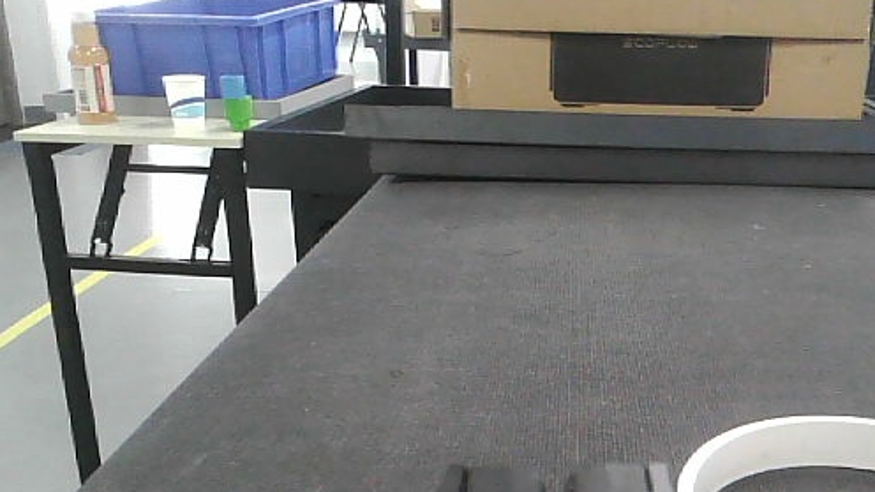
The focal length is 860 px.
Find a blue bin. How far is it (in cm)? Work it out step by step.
Location: (214, 43)
Opposite edges: (103, 43), (336, 50)
Size in the image = sqrt((336 - 103)^2 + (50 - 43)^2) = 233 px
True size: about 42.6 cm
Depth = focal length * true size / size in the image = 860 * 42.6 / 233 = 157.2 cm
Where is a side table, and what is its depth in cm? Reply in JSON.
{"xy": [119, 133], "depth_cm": 140.3}
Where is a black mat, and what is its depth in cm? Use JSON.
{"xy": [523, 297], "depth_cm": 64.0}
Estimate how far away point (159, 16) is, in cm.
147.1
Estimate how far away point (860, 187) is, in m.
0.96
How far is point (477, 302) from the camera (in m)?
0.63
